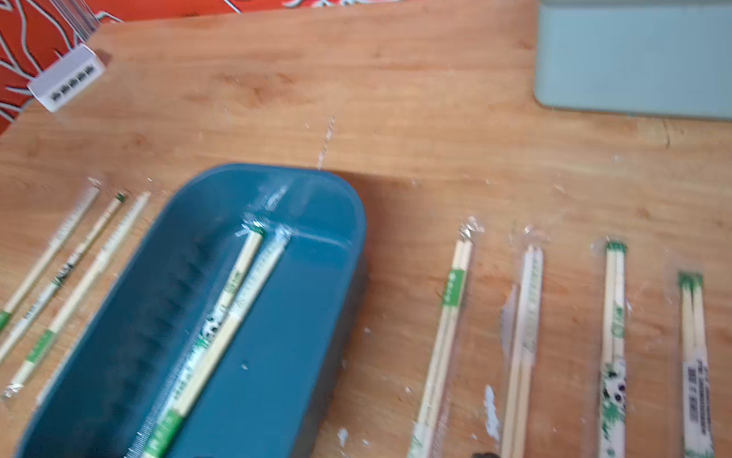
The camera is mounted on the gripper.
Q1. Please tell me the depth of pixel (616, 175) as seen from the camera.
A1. Pixel (616, 175) sits about 11.5 in away.

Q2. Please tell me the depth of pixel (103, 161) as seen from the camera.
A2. Pixel (103, 161) sits about 18.0 in away.

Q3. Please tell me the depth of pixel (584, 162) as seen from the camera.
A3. Pixel (584, 162) sits about 11.9 in away.

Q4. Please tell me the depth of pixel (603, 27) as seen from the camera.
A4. Pixel (603, 27) sits about 10.4 in away.

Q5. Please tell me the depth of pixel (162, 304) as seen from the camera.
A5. Pixel (162, 304) sits about 11.2 in away.

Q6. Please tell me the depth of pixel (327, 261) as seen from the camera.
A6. Pixel (327, 261) sits about 11.9 in away.

